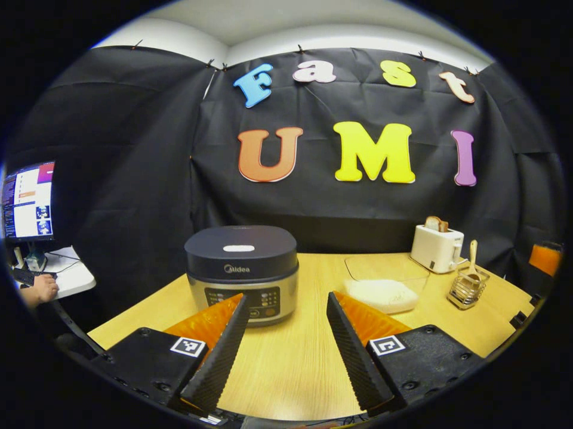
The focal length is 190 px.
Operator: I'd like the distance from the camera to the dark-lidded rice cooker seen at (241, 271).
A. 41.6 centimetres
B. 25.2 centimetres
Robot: B. 25.2 centimetres
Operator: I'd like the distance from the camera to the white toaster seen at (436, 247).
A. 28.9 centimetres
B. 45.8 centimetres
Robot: B. 45.8 centimetres
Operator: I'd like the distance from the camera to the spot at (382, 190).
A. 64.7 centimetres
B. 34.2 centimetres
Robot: A. 64.7 centimetres
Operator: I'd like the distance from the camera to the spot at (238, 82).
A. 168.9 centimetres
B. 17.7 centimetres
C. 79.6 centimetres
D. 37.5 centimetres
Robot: C. 79.6 centimetres
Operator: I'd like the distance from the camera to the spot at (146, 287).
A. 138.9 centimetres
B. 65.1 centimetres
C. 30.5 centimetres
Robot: B. 65.1 centimetres
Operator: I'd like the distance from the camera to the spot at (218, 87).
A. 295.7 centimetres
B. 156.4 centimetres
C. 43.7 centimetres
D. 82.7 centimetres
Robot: D. 82.7 centimetres
